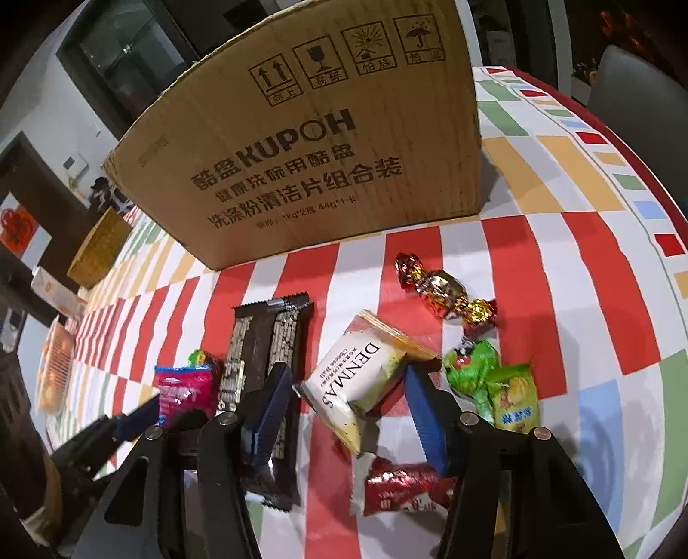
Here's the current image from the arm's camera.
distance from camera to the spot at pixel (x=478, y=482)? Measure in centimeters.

4.7 centimeters.

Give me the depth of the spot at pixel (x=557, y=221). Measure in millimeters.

135 millimeters.

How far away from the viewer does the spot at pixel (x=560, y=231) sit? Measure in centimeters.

13.1 centimeters.

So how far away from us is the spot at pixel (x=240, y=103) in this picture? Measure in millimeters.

94 millimeters.

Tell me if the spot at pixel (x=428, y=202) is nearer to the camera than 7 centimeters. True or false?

False.

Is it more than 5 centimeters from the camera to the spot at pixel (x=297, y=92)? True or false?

True.

